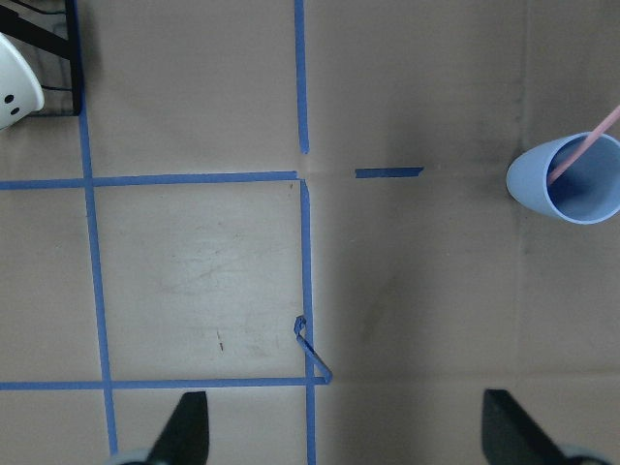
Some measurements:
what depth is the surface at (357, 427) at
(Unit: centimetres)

Around 53.0 centimetres

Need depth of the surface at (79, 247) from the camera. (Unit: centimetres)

Around 50.6 centimetres

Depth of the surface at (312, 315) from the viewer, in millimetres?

Around 512 millimetres

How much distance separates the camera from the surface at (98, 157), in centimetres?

Around 49.1 centimetres

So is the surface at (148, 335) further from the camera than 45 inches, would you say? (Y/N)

N

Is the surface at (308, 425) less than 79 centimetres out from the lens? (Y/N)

Y

